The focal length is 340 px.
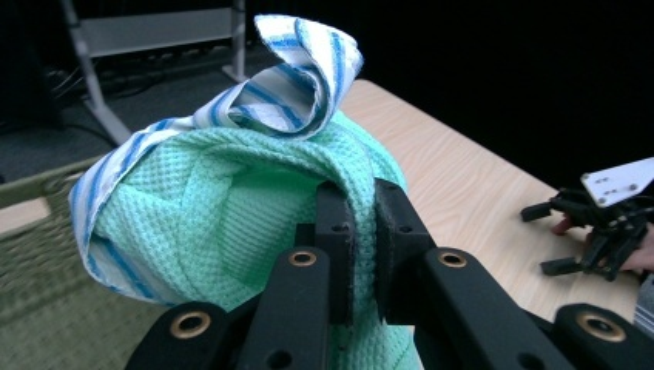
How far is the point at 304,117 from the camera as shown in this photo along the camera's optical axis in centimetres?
11.0

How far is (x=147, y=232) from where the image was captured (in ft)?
0.34

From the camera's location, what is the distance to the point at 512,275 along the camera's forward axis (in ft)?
1.42

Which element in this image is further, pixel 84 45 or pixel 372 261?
pixel 84 45

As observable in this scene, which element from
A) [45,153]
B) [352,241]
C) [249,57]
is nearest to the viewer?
[352,241]

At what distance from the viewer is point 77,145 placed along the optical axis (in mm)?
1388

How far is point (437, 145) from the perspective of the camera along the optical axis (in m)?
0.62

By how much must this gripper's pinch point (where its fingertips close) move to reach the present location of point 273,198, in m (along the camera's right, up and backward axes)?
(-0.029, 0.003, -0.010)

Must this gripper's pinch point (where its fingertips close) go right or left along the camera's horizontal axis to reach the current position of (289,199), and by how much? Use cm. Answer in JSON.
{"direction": "left", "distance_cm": 2.3}

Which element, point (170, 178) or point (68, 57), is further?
point (68, 57)

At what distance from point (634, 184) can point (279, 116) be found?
17.79 inches

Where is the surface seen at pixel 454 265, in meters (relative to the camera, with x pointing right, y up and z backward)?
(0.027, -0.017, -0.070)

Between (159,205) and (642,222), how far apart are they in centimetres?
50.9

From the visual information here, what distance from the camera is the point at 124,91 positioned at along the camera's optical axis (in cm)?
171.9

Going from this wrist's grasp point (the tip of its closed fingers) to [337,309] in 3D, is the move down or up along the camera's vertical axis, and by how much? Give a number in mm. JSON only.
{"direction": "down", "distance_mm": 22}

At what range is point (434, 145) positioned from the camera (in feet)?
2.03

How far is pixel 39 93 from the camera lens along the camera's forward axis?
45.02 inches

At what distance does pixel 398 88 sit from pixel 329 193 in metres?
1.35

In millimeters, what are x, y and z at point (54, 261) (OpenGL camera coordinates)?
(-261, -73, -318)

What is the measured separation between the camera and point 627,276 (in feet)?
1.54

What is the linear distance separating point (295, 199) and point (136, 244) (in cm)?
5.3

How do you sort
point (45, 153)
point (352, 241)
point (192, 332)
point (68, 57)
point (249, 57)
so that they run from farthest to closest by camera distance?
point (249, 57) > point (68, 57) > point (45, 153) > point (352, 241) > point (192, 332)

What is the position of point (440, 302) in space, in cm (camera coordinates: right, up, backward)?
(2.1, -2.2, -6.2)

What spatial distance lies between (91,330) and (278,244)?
277 millimetres

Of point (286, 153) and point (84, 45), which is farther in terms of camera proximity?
point (84, 45)

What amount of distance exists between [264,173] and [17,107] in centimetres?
155.1

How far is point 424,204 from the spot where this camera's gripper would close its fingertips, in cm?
41.0
